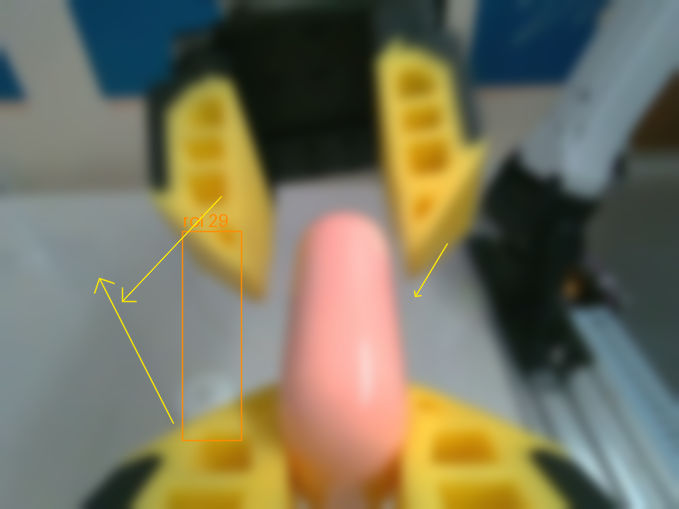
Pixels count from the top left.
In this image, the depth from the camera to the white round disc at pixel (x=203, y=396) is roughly 343 mm.
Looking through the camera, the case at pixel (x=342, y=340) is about 65 mm away.
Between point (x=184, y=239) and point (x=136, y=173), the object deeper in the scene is point (x=136, y=173).
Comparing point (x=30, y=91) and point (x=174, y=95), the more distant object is point (x=30, y=91).
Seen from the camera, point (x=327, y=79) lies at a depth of 148 mm.
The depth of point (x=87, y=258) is 521 mm.
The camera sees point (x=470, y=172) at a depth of 108 mm.
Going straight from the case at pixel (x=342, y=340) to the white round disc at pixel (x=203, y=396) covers 318 mm.
